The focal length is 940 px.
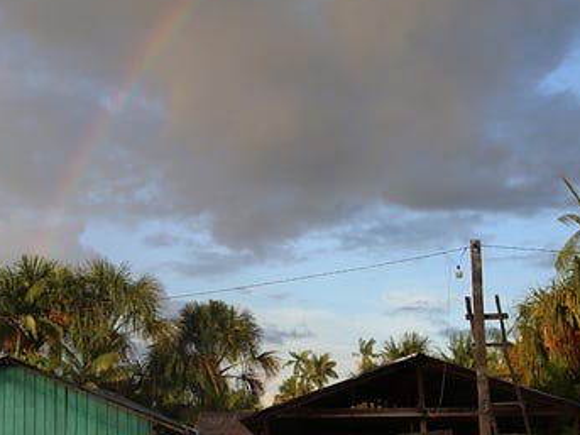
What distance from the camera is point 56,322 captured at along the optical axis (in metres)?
36.7

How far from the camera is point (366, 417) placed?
19831 millimetres

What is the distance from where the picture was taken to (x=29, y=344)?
118 feet

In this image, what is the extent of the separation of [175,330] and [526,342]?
17.0m

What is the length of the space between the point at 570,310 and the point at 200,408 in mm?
21204

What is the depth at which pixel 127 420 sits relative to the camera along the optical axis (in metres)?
19.4

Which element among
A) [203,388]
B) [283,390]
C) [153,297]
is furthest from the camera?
[283,390]

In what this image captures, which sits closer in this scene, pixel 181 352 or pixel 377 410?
pixel 377 410

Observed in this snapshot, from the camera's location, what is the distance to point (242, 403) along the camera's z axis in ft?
169

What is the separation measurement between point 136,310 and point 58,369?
186 inches

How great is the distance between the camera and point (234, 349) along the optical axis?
1950 inches

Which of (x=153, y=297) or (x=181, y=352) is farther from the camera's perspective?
(x=181, y=352)

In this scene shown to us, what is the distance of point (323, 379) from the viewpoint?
69.3m

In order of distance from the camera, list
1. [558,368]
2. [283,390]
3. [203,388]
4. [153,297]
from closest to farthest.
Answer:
[558,368] < [153,297] < [203,388] < [283,390]

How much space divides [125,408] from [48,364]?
698 inches

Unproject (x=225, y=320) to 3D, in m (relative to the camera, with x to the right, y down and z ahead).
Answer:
(-3.42, 5.46, 49.65)

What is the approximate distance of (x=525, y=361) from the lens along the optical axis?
34.8 meters

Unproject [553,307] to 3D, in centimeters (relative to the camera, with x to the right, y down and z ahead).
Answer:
(908, 311, 3377)

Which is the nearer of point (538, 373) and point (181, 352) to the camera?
point (538, 373)

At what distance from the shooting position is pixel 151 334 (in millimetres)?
41058

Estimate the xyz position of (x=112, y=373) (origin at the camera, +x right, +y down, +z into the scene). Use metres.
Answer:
(-6.90, 6.06, 36.12)

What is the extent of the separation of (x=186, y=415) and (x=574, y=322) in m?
20.2

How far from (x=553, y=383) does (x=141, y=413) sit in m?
19.0
